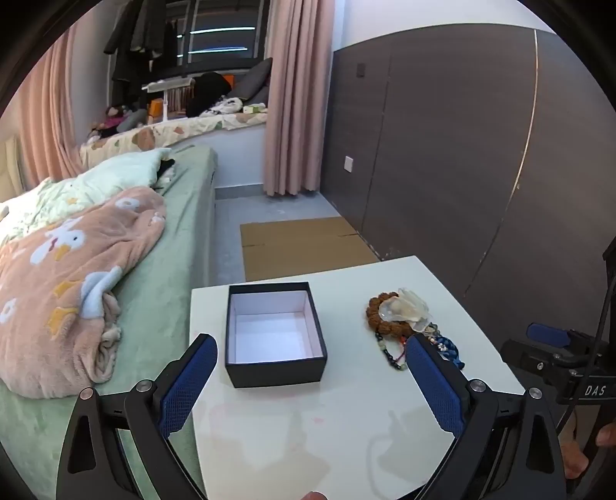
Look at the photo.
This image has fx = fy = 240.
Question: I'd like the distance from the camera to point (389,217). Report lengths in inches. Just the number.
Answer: 42.4

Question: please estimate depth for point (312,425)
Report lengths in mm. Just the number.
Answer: 215

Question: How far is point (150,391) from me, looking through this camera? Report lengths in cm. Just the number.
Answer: 6.0

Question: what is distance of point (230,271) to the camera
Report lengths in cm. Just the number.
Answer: 106.2

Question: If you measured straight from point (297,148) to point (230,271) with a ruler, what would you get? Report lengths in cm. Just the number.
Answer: 96.2

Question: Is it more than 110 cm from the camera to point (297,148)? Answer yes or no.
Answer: yes

